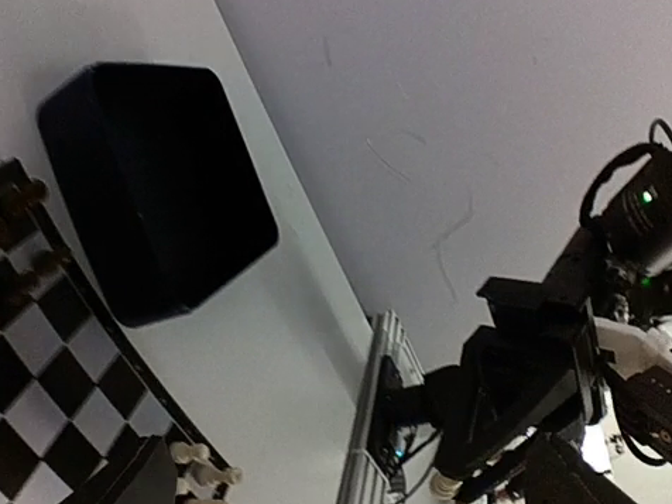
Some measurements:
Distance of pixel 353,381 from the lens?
645 mm

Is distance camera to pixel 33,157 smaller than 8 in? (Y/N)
N

